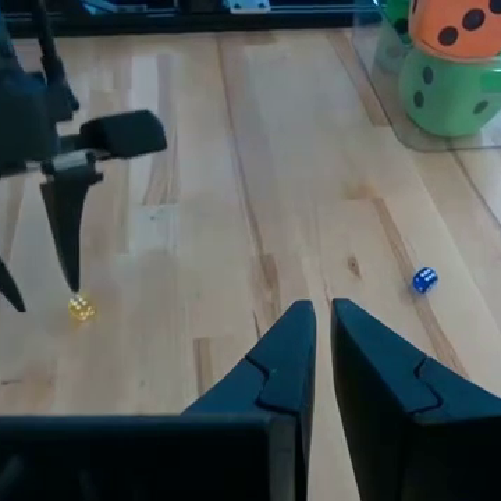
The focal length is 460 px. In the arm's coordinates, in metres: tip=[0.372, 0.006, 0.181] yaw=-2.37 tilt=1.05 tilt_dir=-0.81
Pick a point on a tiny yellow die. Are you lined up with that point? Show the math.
Tiny yellow die: at (81, 309)
Where the gripper would land if lowered straight down: (299, 496)
Error right in the picture ≈ -0.150 m
Error up in the picture ≈ 0.112 m
Picture right, in the arm's axes = (cos(yaw), sin(yaw)) = (cos(-2.37), sin(-2.37)) = (-0.717, -0.697)
Picture up, in the arm's axes = (-sin(yaw), cos(yaw)) = (0.697, -0.717)
Move = error right * picture right + error up * picture up = -0.150 * (-0.717, -0.697) + 0.112 * (0.697, -0.717) = (0.186, 0.024) m
New position = tip + move = (0.372, 0.006) + (0.186, 0.024) = (0.558, 0.030) m
Distance to move = sqrt(0.186^2 + 0.024^2) = 0.188 m
Lined up (within 0.02 m)? 0.188 >= 0.02, so no
